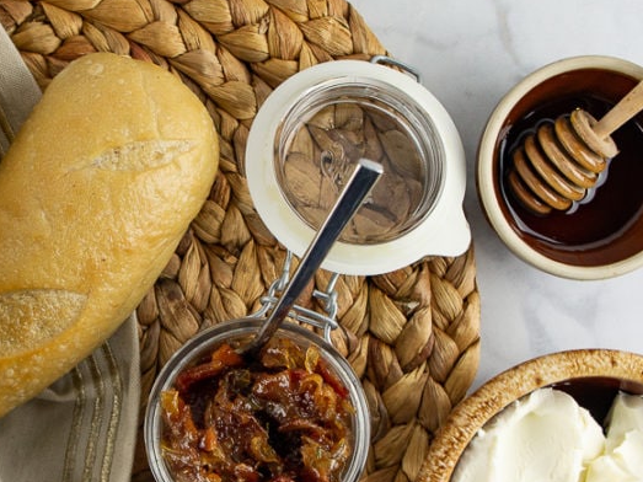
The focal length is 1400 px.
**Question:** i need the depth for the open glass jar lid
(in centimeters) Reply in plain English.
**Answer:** 67.4 centimeters, roughly.

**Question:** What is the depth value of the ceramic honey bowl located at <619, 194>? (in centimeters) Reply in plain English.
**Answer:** 68.5 centimeters.

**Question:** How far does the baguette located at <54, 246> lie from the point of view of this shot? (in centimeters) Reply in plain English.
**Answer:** 61.8 centimeters, roughly.

